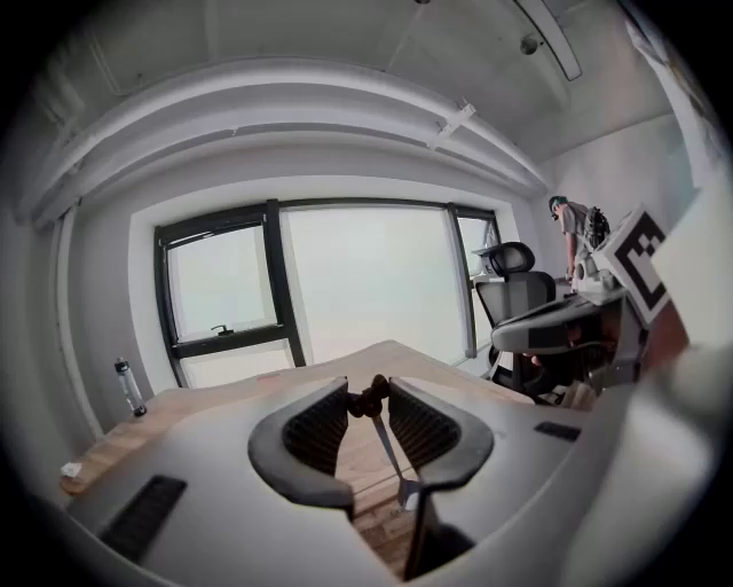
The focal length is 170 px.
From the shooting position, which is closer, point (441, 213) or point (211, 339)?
point (211, 339)

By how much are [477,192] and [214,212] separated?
2.297 metres

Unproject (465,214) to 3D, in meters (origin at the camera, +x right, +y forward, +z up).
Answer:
(1.147, 1.741, 0.903)

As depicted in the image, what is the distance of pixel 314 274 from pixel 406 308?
82.4cm

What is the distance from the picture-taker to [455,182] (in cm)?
131.7

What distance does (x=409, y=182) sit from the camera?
1.169m

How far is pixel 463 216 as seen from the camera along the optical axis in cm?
174.3

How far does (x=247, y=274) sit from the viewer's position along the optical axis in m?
1.064

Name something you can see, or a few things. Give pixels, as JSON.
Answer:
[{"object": "spoon", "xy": [387, 453]}]

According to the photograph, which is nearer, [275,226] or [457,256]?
[275,226]

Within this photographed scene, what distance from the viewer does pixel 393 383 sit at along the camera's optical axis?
0.097 metres

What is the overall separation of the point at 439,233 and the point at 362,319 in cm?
118.4

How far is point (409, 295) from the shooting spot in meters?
1.511

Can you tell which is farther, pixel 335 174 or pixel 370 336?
pixel 370 336

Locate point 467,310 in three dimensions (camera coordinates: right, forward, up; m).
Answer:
(1.084, 1.688, -0.183)

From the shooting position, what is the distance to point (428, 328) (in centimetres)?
158.5

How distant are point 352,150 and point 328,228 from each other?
59.3 centimetres

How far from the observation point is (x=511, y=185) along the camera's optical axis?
5.280ft
